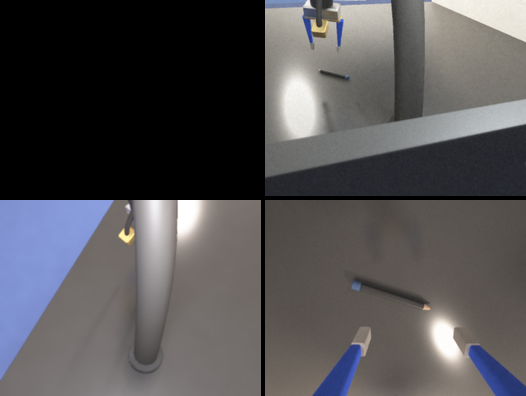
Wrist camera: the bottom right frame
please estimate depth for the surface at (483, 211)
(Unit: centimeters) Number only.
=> 14.1
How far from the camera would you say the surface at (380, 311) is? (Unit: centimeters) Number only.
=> 20.7
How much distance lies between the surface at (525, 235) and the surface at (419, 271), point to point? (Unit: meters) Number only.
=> 0.119
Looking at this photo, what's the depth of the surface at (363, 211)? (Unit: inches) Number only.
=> 5.3
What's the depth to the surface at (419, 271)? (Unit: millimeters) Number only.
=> 174
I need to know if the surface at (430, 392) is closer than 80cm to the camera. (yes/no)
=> yes
